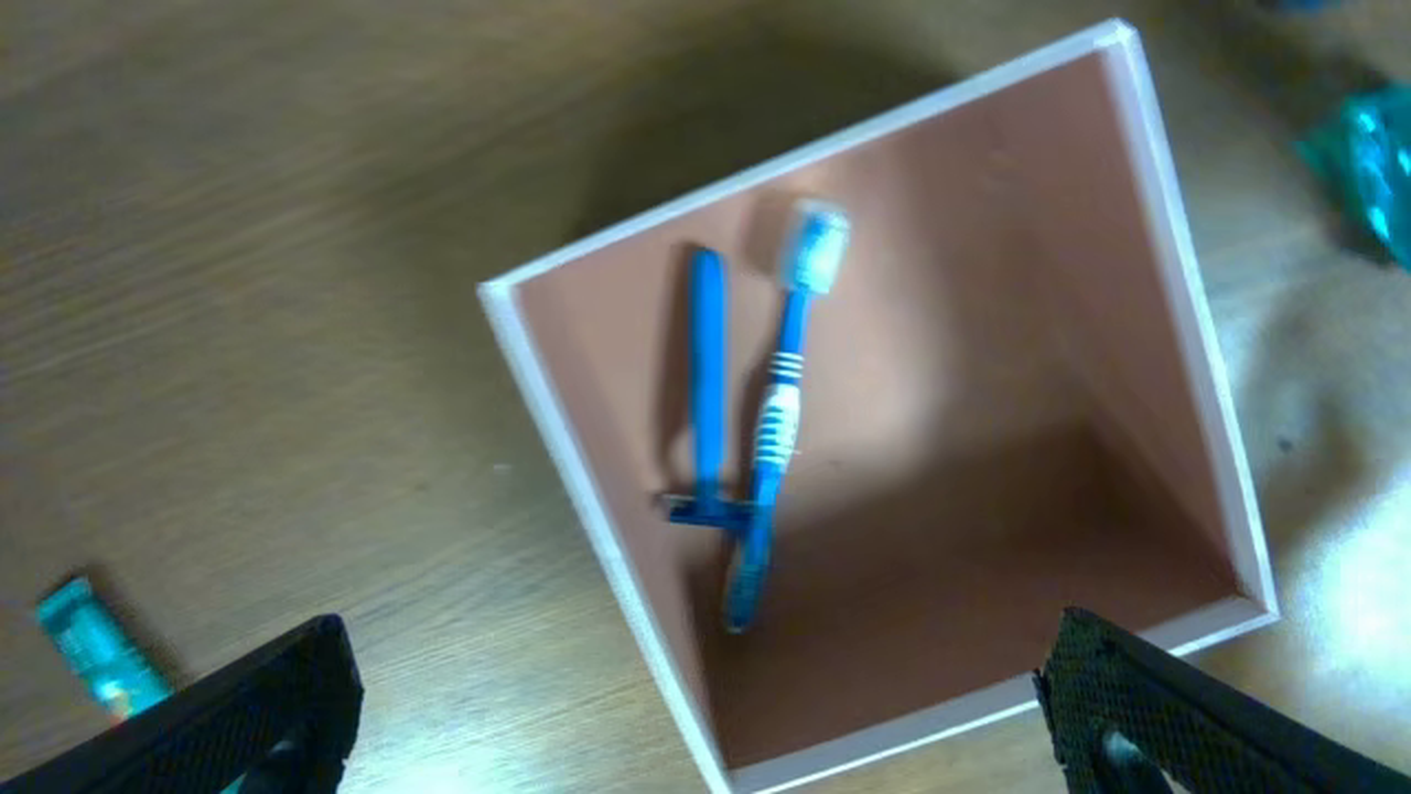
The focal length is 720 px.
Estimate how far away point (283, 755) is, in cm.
8.1
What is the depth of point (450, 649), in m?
0.332
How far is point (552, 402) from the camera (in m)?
0.218
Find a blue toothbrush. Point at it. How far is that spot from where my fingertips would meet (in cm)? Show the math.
Where the fingertips would meet: at (699, 652), depth ≈ 9.5 cm
Blue toothbrush: at (810, 263), depth ≈ 28.9 cm
Ahead = object depth − fingertip depth = 28.9 − 9.5 = 19.4 cm
Right of the fingertips ≈ 4.3 cm
Down from the fingertips ≈ -8.8 cm
Straight-line distance = √(ahead² + right² + down²) = √(19.4² + 4.3² + (-8.8)²) = 21.7 cm
